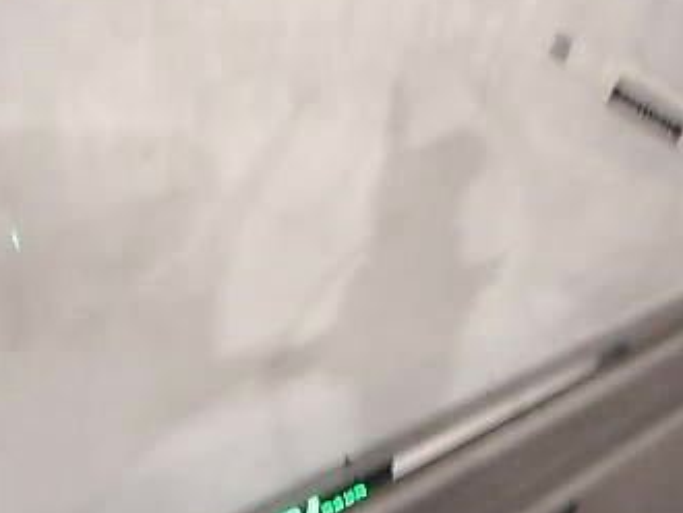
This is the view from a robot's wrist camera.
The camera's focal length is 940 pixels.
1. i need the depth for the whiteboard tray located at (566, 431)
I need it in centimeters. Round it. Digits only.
67
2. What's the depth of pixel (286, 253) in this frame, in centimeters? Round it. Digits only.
42
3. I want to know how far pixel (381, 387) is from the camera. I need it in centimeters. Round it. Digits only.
54
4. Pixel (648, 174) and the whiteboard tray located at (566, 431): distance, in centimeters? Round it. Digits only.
19
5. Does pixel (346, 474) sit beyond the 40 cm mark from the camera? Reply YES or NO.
YES
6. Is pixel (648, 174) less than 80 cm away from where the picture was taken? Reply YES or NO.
YES
